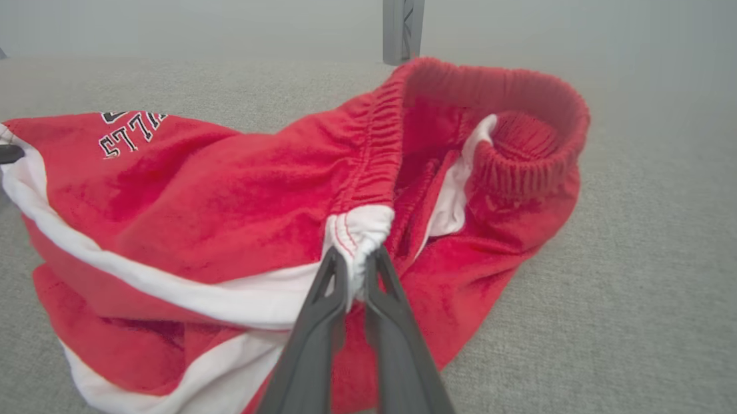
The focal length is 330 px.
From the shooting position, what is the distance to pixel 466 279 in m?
0.135

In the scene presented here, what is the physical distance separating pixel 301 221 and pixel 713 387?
174mm

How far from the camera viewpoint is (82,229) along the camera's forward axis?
0.148 metres

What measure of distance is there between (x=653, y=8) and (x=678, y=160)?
427 mm

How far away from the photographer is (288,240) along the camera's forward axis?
12.6cm

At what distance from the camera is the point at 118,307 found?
4.76 inches

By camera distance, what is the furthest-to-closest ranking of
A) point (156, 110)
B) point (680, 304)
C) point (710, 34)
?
point (710, 34) → point (156, 110) → point (680, 304)

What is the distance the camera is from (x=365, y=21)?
1.910ft

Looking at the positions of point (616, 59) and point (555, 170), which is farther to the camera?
point (616, 59)

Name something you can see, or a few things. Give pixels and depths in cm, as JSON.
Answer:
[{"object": "grey metal post", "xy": [405, 11], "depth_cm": 57.0}]

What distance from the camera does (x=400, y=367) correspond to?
60 millimetres

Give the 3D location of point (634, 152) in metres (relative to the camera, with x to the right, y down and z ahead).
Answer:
(0.179, -0.037, 0.229)

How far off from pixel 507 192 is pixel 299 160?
0.277ft

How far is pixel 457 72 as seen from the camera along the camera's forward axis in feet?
0.432

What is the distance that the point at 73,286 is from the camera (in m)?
0.129

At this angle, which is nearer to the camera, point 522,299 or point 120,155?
point 522,299

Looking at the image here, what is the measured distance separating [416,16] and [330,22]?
5.90 inches

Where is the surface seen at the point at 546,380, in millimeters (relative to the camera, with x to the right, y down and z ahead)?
(69, 67, 126)
